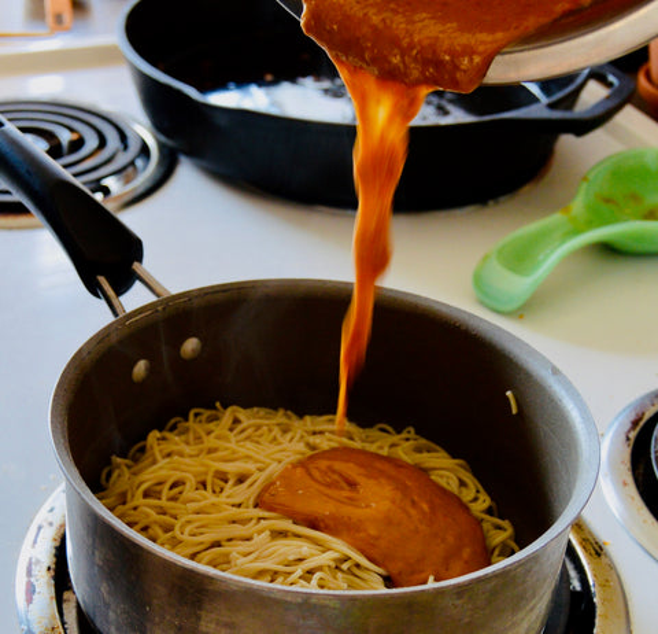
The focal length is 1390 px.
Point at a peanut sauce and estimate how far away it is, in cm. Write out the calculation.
Pixel: (381, 513)
Edges: (280, 472), (488, 557)
Size in the image = sqrt((488 - 280)^2 + (557 - 472)^2) = 225 px
Physical size ≈ 8.9 cm
Distance from the camera = focal length * physical size / size in the image = 1390 * 8.9 / 225 = 55.0 cm
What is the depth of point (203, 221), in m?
0.760
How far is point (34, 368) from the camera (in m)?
0.631
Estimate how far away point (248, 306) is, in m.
0.583
